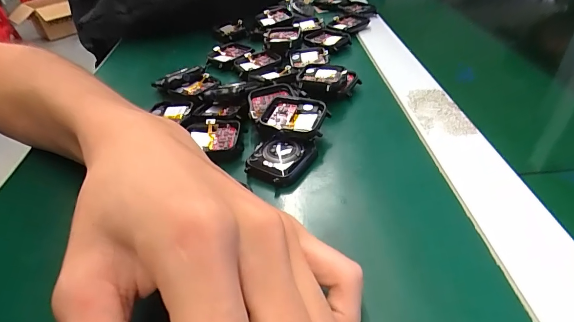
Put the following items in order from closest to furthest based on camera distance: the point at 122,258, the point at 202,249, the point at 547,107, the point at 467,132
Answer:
the point at 202,249, the point at 122,258, the point at 467,132, the point at 547,107

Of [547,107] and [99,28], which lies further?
[547,107]

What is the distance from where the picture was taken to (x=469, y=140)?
24.5 cm

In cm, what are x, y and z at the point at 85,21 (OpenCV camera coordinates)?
(-25.7, -17.8, 45.1)

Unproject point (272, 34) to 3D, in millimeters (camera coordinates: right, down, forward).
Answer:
(-16, -136, 380)

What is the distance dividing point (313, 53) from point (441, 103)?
13.8 centimetres

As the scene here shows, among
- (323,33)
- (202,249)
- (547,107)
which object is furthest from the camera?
(547,107)

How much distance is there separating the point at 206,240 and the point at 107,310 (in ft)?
0.152

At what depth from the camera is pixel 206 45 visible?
46.0 cm

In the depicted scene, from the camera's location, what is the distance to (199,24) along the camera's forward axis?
42.4cm

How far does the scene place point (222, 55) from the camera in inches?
14.96

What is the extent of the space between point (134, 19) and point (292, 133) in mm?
313

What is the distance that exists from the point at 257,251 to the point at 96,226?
0.059 metres

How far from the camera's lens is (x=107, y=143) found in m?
0.161

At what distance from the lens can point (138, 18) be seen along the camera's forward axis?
43.0 cm

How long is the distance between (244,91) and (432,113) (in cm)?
14.5

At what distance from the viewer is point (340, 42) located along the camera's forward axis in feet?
1.219

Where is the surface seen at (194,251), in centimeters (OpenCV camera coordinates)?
(-2.6, 2.5, 9.9)

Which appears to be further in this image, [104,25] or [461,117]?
[104,25]

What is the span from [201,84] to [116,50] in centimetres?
25.1

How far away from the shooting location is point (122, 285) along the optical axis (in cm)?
12.0

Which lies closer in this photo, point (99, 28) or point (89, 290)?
point (89, 290)

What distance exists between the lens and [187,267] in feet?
0.320
